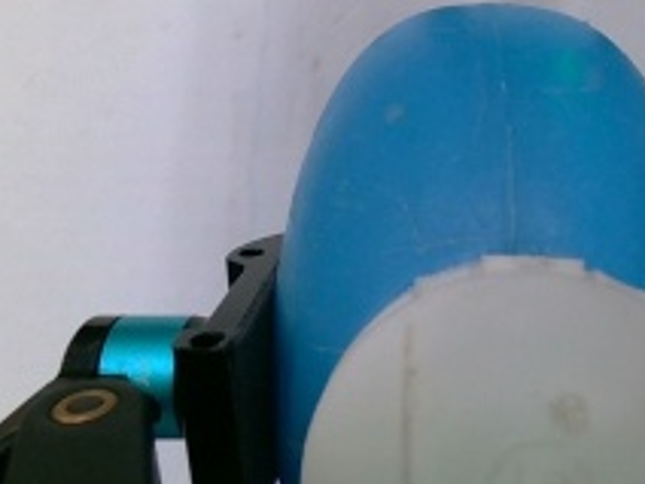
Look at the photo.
Prompt: How much distance separates the camera from pixel 451,299?
Response: Around 63 mm.

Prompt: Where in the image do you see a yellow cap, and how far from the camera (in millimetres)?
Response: I can't tell, because I don't see any yellow cap.

Prompt: white cap visible?
Response: Yes.

Prompt: Please compute the straight-line distance between pixel 25,41 and pixel 272,22.
Response: Around 120 mm.

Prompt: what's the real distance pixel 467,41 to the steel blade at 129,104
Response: I can't tell, because I don't see any steel blade.

